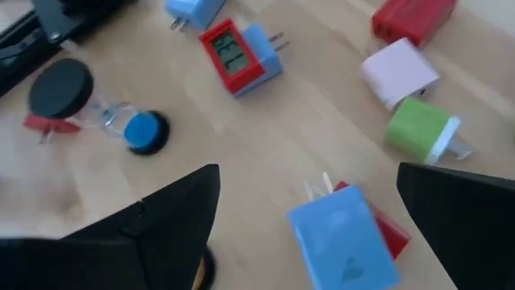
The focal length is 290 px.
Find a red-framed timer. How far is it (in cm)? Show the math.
Position in the image: (239, 68)
Edge pixels: (215, 66), (246, 45)
Size in pixels = √((246 − 215)² + (66 − 45)²) = 37 px
True size ≈ 3.1 cm
Distance = focal length × true size / size in pixels = 290 × 3.1 / 37 = 24.3 cm
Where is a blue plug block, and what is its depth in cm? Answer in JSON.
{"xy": [255, 38], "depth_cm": 25.7}
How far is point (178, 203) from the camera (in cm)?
7.3
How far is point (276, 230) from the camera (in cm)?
22.2
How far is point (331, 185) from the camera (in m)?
0.224
